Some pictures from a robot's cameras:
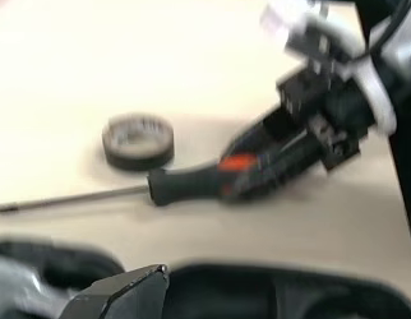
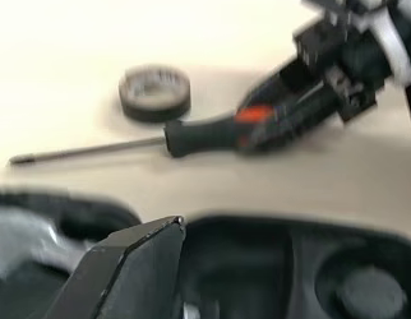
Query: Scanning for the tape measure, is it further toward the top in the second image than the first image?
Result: yes
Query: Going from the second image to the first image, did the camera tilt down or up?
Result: up
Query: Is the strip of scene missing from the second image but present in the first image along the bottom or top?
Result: top
